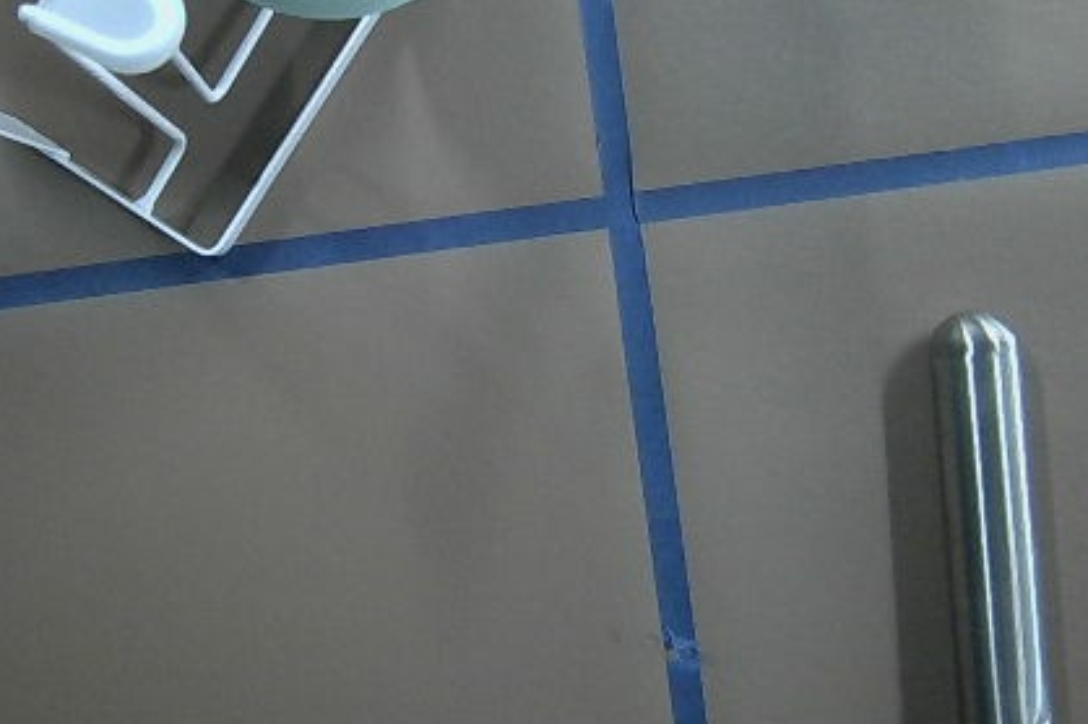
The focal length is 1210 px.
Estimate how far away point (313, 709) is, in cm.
36.7
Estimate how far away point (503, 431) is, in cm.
36.6
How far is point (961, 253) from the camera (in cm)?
36.5
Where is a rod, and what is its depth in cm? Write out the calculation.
Position in the image: (998, 626)
Opposite edges: (955, 618), (1046, 610)
Size in the image = √((1046 - 955)² + (618 - 610)²) = 91 px
Actual size ≈ 2.6 cm
Depth = focal length × actual size / size in the image = 1210 × 2.6 / 91 = 34.6 cm
